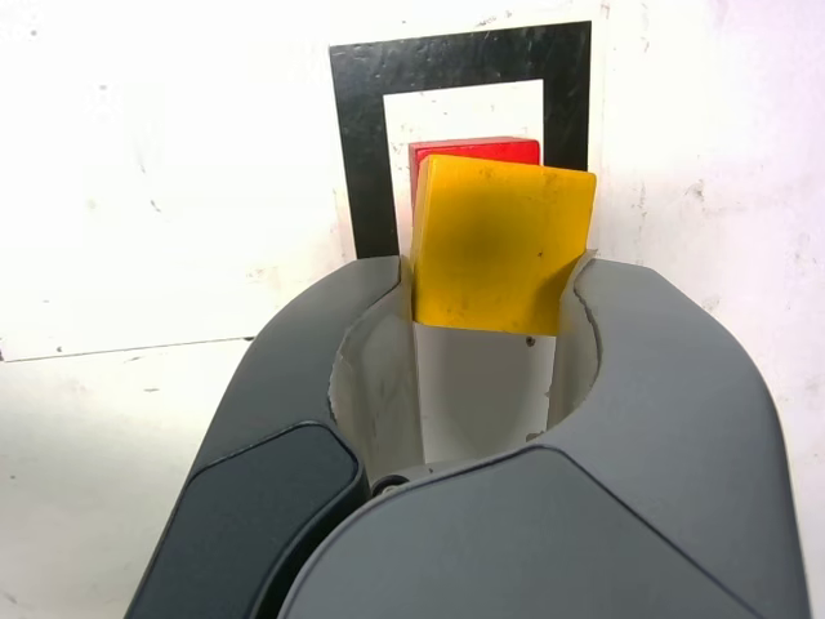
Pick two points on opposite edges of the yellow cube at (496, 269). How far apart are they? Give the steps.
True size ≈ 3.9 cm
Endpoints: (489, 329), (509, 163)
Size in pixels = √((509 - 489)² + (329 - 163)²) = 167 px
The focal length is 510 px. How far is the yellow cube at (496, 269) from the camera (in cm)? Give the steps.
Distance = focal length · true size / size in pixels = 510 · 3.9 / 167 = 11.9 cm
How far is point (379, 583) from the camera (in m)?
0.052
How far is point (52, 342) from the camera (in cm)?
21.6
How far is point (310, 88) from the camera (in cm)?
18.6
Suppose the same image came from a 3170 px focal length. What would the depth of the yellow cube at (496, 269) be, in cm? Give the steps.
Distance = focal length · true size / size in pixels = 3170 · 3.9 / 167 = 74.0 cm
